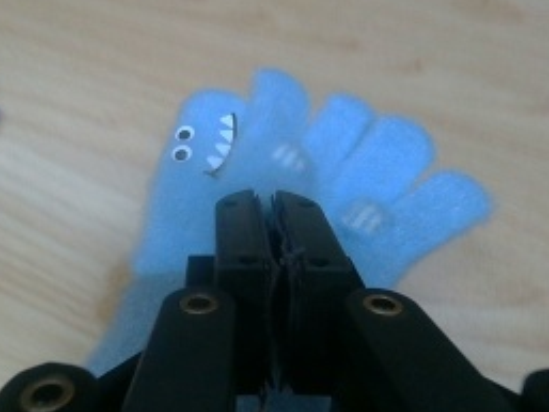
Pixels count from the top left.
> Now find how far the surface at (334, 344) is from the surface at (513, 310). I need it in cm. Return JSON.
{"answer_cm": 13.5}
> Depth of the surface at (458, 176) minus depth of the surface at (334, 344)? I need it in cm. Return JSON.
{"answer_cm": 13.1}
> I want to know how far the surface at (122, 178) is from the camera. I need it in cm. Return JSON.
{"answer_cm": 18.6}
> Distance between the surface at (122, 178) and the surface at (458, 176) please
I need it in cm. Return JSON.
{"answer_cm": 14.3}
